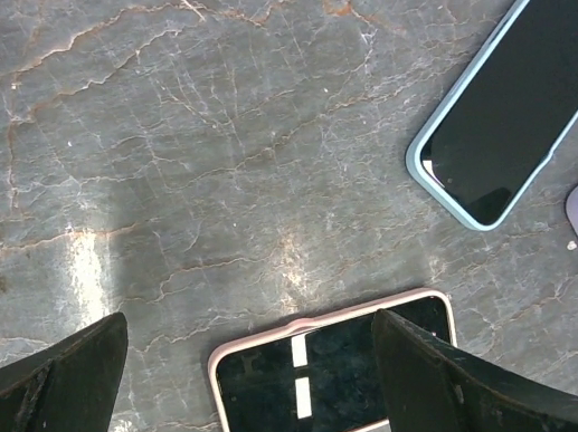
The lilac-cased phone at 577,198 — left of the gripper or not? no
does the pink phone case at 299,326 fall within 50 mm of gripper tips no
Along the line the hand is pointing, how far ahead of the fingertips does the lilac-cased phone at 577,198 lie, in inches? 5.2
